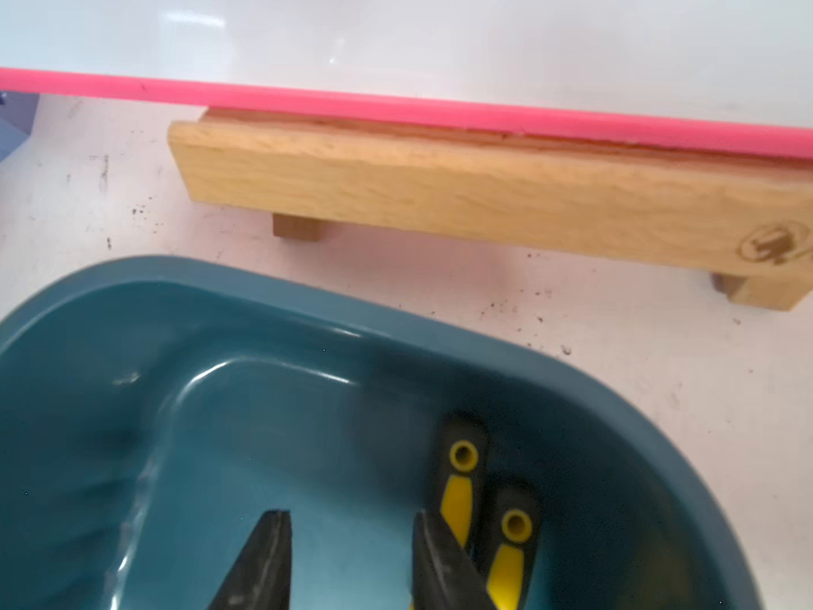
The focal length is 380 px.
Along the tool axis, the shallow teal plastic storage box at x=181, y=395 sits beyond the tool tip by 53 millimeters.
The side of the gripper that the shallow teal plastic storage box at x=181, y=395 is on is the left.
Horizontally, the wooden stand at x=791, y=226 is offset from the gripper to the right.
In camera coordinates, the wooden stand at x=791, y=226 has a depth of 80 millimeters.
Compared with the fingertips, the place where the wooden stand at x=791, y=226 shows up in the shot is higher.
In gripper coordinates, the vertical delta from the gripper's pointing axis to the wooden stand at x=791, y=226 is 68 millimeters up.
